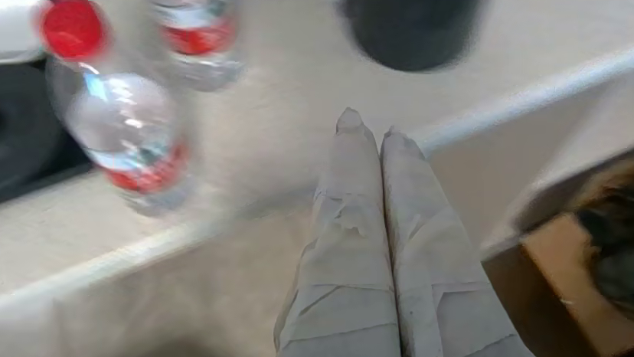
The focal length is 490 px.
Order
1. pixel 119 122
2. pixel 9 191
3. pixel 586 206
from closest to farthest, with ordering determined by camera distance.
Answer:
pixel 119 122 < pixel 9 191 < pixel 586 206

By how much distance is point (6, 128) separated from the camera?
436 mm

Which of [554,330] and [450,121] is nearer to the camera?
[450,121]

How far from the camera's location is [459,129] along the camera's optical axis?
1.538ft

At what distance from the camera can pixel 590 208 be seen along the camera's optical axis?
3.610 feet

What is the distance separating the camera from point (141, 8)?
49.7 centimetres

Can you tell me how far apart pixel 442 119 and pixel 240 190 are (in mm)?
198

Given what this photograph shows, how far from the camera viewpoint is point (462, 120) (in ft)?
1.522

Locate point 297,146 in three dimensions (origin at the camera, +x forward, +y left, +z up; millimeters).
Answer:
(436, 16, 28)

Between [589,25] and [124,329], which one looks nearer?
[589,25]

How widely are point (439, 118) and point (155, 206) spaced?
0.264 m

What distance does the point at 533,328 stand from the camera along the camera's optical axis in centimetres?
115.9

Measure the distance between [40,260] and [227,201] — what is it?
15.0cm

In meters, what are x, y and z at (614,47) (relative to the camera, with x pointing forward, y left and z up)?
(0.497, -0.310, 0.137)

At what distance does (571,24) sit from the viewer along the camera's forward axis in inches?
19.95

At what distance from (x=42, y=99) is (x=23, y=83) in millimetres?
27

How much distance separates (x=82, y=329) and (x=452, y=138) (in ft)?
3.470

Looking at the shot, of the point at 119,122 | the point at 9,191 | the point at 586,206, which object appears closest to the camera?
the point at 119,122

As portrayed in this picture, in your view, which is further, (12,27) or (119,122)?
(12,27)

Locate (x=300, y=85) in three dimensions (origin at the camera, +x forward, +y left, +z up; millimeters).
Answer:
(463, 15, 87)

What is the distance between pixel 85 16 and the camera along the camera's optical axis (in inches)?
10.03

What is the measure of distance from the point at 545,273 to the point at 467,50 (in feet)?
2.640

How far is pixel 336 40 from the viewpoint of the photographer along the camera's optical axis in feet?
1.595
